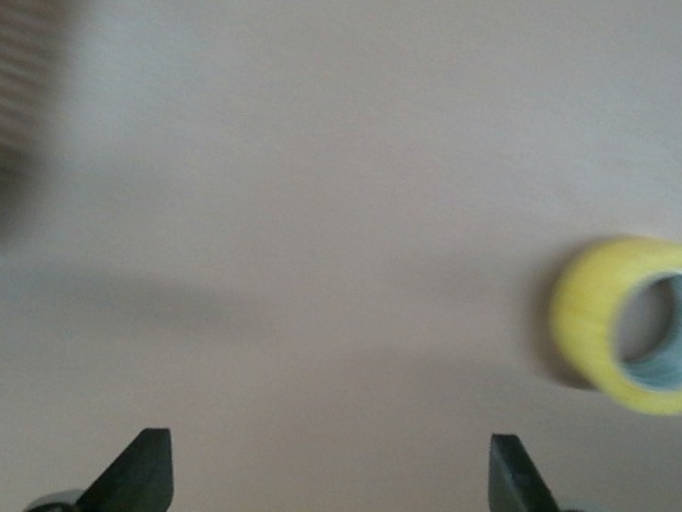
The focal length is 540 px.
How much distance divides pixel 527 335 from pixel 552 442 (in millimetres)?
83

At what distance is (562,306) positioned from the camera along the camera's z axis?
35.4 cm

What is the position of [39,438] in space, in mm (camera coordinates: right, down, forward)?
(-203, 123, 370)

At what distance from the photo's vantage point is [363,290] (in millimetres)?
359

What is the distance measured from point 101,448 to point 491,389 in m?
0.271

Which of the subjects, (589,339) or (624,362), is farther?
(624,362)

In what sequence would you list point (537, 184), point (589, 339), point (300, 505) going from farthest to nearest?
point (300, 505), point (537, 184), point (589, 339)

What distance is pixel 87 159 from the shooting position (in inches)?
13.45

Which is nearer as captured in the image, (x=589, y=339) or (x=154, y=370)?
(x=589, y=339)

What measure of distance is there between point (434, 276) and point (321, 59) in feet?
0.514

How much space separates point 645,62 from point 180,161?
0.305 meters

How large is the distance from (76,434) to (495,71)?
1.203ft

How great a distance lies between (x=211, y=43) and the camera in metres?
0.334

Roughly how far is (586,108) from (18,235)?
37.2cm

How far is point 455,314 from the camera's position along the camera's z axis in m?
0.363

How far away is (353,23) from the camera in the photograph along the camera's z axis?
0.334 meters

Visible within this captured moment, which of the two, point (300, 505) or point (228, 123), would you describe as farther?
point (300, 505)

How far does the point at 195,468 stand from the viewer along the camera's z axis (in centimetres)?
37.5

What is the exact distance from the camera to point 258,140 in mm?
344

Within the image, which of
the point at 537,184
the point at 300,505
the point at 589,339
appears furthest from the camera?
the point at 300,505

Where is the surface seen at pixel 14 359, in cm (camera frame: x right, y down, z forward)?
(-21.4, 6.8, 36.2)

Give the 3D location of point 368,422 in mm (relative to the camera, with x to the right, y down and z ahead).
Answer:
(20, 115, 373)

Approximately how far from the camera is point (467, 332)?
0.365 m
